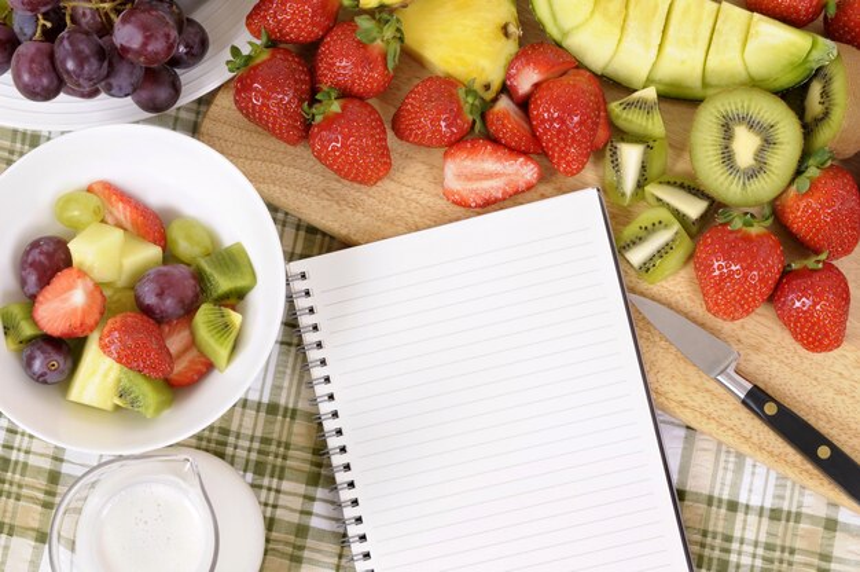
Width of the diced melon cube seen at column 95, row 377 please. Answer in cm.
About 2.0 cm.
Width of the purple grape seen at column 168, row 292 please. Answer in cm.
About 2.2 cm.
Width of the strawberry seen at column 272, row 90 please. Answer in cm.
About 3.6 cm.
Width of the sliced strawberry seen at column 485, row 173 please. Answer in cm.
About 3.0 cm.
